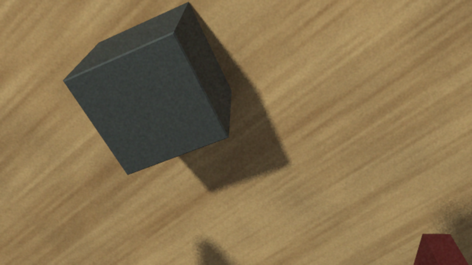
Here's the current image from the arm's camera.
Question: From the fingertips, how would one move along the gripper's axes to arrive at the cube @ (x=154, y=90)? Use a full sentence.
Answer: In gripper coordinates, the offset from the fingertips to the cube @ (x=154, y=90) is 1.3cm left, 2.6cm up and 3.4cm forward.

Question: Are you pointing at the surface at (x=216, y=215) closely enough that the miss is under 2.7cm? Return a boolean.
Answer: False

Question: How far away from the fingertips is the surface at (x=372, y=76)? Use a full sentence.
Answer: The distance separating the surface at (x=372, y=76) from the fingertips is 8.8cm.

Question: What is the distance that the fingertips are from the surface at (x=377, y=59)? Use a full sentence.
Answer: The distance separating the surface at (x=377, y=59) from the fingertips is 9.0cm.

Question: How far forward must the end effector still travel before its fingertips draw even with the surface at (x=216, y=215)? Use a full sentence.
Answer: The remaining forward travel before the fingers are even with the surface at (x=216, y=215) is 6.8cm.

